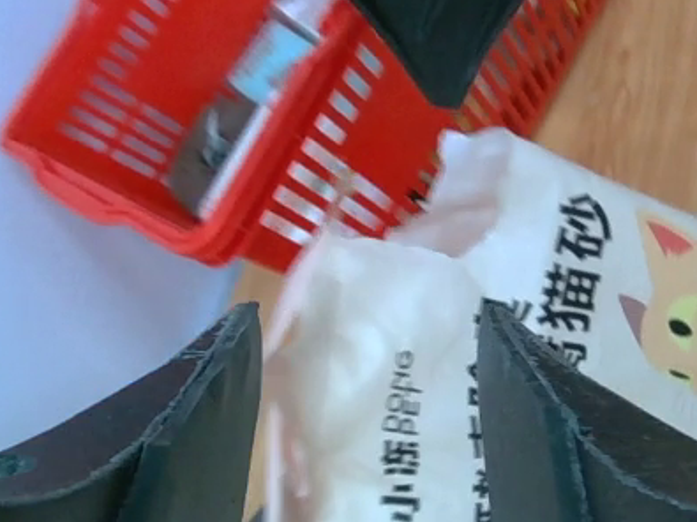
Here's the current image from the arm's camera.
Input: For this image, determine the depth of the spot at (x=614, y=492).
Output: 7.1 centimetres.
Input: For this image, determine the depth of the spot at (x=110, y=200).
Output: 47.2 centimetres.
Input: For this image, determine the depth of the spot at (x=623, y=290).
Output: 33.1 centimetres.
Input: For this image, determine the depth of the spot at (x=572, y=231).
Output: 32.0 centimetres.
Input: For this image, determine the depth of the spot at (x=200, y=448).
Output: 9.6 centimetres.
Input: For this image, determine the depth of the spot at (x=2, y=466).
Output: 7.4 centimetres.
